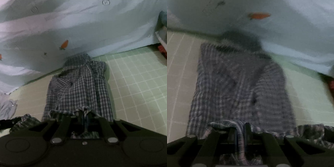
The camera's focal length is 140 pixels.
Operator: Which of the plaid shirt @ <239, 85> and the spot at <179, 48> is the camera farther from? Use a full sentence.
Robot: Between the plaid shirt @ <239, 85> and the spot at <179, 48>, the object deeper in the scene is the spot at <179, 48>.
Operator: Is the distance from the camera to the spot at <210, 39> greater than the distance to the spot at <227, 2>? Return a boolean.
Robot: True
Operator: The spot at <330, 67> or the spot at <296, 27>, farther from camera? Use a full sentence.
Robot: Looking at the spot at <330, 67> and the spot at <296, 27>, the one further back is the spot at <330, 67>.
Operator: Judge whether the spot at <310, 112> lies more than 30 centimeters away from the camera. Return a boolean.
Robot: True
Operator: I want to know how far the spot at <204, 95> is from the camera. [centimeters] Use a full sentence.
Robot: From where the picture was taken, the spot at <204, 95> is about 26.8 centimeters away.
